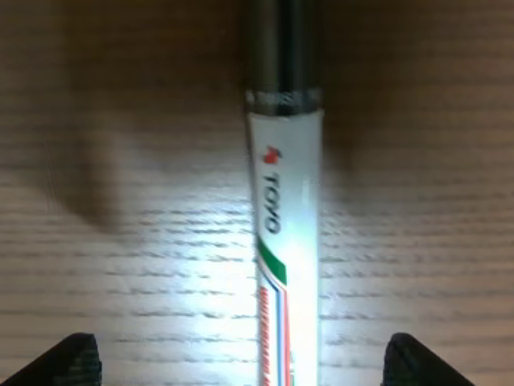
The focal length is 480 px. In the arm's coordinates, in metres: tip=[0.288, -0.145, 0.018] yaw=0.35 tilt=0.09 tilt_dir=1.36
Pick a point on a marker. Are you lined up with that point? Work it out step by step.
Marker: at (281, 95)
Where the gripper would land: (226, 280)
Error right in the picture ≈ 0.011 m
Error up in the picture ≈ 0.050 m
Picture right, in the arm's axes = (cos(yaw), sin(yaw)) = (cos(0.35), sin(0.35)) = (0.939, 0.343)
Picture up, in the arm's axes = (-sin(yaw), cos(yaw)) = (-0.343, 0.939)
Move = error right × picture right + error up × picture up = 0.011 × (0.939, 0.343) + 0.050 × (-0.343, 0.939) = (-0.007, 0.051) m
New position = tip + move = (0.288, -0.145) + (-0.007, 0.051) = (0.281, -0.094) m
Distance to move = √((-0.007)² + 0.051²) = 0.051 m
Lined up (within 0.02 m)? 0.051 ≥ 0.02, so no
